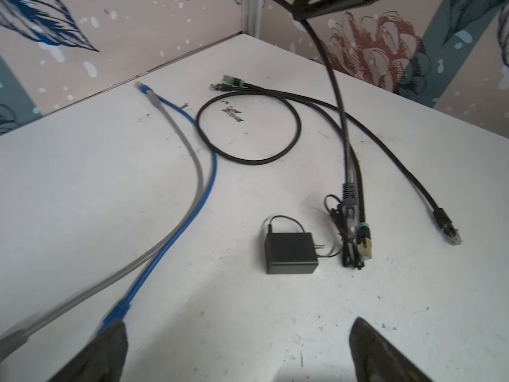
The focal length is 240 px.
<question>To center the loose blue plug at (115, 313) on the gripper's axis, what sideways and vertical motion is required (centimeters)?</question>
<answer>It's 10.8 centimeters left and 9.7 centimeters down in the gripper's frame.</answer>
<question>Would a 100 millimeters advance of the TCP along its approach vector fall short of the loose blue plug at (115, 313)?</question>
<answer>No.</answer>
